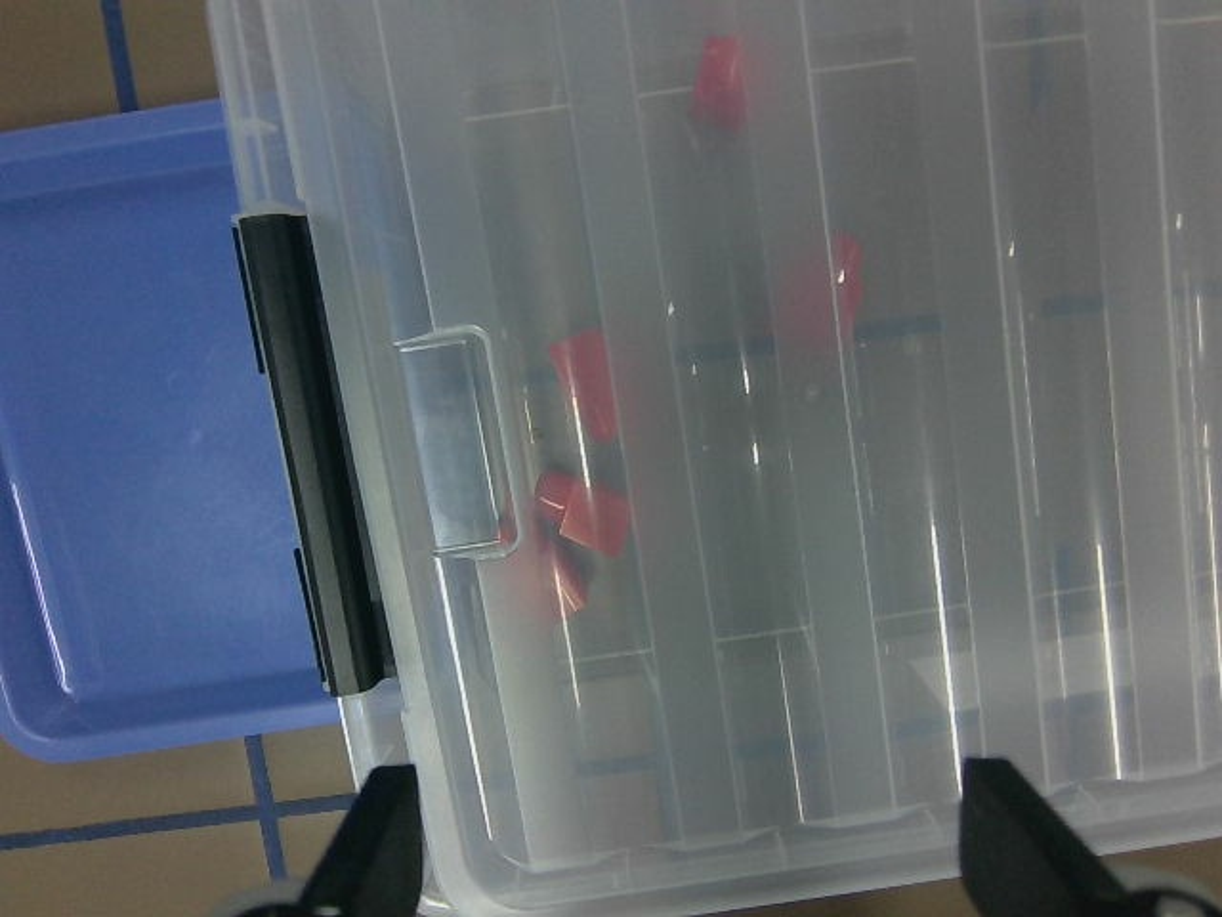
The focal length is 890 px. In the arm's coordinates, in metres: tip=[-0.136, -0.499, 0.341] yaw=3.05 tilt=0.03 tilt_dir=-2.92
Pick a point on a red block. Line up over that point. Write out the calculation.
Red block: at (596, 405)
Spot straight below the gripper: (623, 500)
Gap right in the picture ≈ -0.014 m
Gap up in the picture ≈ 0.063 m
Picture right, in the arm's axes = (cos(yaw), sin(yaw)) = (cos(3.05), sin(3.05)) = (-0.996, 0.091)
Picture up, in the arm's axes = (-sin(yaw), cos(yaw)) = (-0.091, -0.996)
Move = gap right × picture right + gap up × picture up = -0.014 × (-0.996, 0.091) + 0.063 × (-0.091, -0.996) = (0.008, -0.064) m
Target = tip + move = (-0.136, -0.499) + (0.008, -0.064) = (-0.128, -0.563) m
Length of the move = √(0.008² + (-0.064)²) = 0.064 m
Lined up to begin with (within 0.02 m)? 0.064 ≥ 0.02, so no
